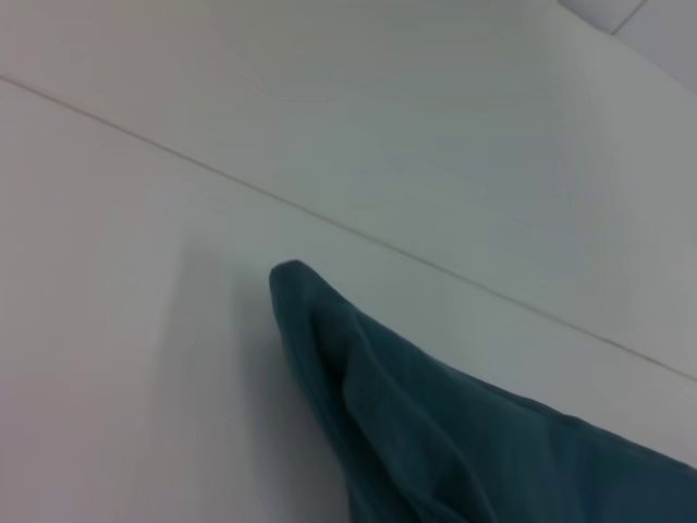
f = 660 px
**Which has the larger depth value, the spot at pixel x=39, y=189 or the spot at pixel x=539, y=130?**
the spot at pixel x=539, y=130

**How much distance lies between the spot at pixel x=339, y=268 and the spot at pixel x=539, y=130, point to point in cm?**
31.7 centimetres

**Need depth of the spot at pixel x=326, y=64 from the camera. In cm, please.**
43.1 centimetres

**Compute the depth difference, the spot at pixel x=552, y=206 minus the spot at pixel x=433, y=373. In cm, please.**
19.3 centimetres

